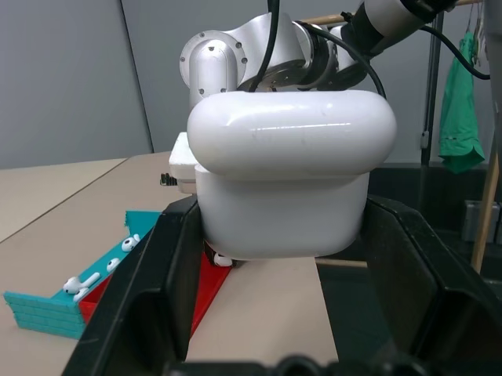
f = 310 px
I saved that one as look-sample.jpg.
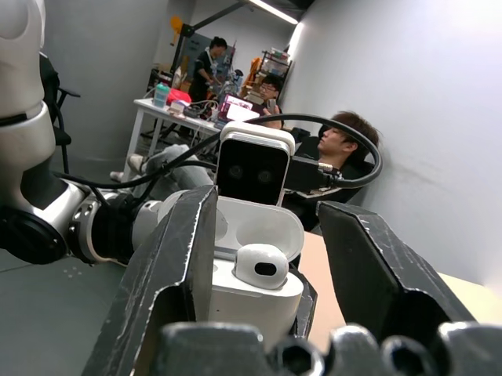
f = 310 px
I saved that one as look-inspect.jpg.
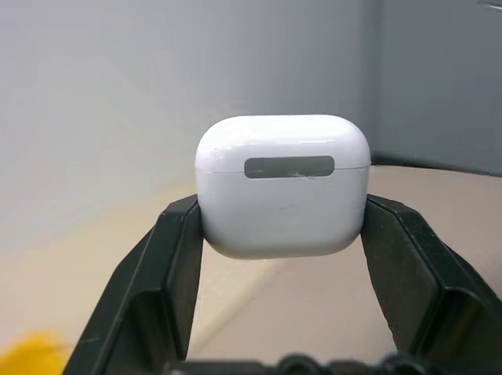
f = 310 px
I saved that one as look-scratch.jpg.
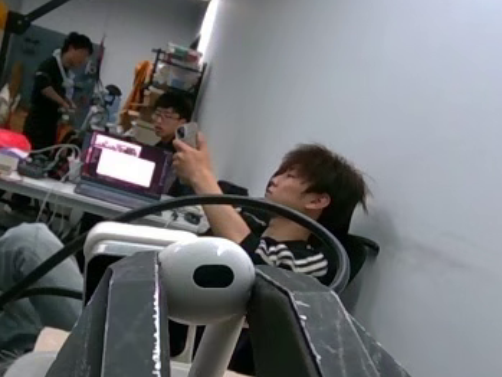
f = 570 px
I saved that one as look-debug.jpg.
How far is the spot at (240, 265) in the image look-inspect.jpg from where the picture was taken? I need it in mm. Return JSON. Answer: {"estimate_mm": 117}
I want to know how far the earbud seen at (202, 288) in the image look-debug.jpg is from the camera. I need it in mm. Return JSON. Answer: {"estimate_mm": 96}
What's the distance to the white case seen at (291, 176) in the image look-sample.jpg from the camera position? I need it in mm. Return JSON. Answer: {"estimate_mm": 76}
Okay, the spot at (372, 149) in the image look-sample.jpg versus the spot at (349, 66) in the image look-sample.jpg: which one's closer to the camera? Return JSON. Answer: {"estimate": "spot at (372, 149) in the image look-sample.jpg"}
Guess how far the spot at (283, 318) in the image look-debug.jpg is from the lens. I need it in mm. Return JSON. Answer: {"estimate_mm": 79}
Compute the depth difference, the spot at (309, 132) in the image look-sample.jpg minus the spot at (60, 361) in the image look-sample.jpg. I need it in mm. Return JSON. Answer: {"estimate_mm": -122}
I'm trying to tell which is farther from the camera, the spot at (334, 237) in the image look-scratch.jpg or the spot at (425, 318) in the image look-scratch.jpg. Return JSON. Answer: {"estimate": "spot at (334, 237) in the image look-scratch.jpg"}
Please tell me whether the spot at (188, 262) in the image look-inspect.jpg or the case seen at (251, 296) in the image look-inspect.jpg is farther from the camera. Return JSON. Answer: {"estimate": "case seen at (251, 296) in the image look-inspect.jpg"}
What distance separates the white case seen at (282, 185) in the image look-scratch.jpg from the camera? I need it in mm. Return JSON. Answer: {"estimate_mm": 85}
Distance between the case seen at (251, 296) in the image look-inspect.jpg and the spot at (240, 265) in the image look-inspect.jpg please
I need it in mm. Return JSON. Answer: {"estimate_mm": 12}
